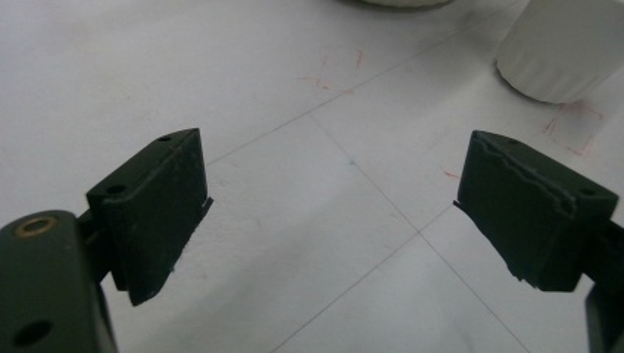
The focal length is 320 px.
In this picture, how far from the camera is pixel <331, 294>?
13.9 centimetres

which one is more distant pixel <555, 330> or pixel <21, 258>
pixel <555, 330>

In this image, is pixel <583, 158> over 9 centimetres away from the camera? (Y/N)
Y

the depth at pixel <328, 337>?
13.0 centimetres

